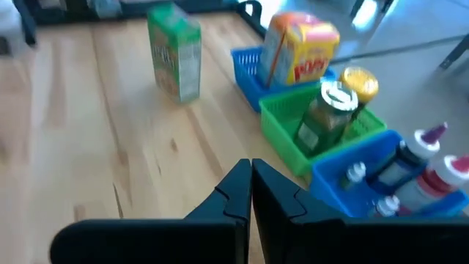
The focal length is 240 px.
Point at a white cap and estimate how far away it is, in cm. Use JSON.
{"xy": [357, 169], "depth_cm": 29.3}
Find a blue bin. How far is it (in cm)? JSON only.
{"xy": [245, 56], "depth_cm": 41.8}
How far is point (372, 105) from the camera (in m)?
1.808
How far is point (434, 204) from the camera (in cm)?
27.1
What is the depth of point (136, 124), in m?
0.351
